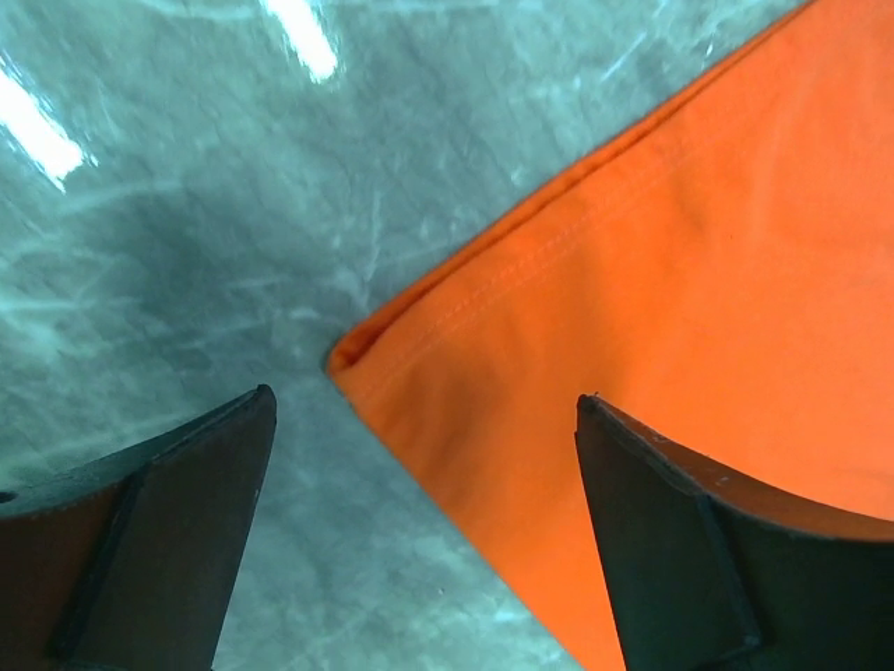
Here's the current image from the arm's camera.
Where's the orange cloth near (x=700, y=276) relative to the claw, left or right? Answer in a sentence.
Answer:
It's right for the orange cloth.
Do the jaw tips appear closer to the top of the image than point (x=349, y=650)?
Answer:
Yes.
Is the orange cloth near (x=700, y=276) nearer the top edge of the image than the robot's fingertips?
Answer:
Yes.
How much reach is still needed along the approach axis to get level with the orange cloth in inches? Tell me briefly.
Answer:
Roughly 3.0 inches.
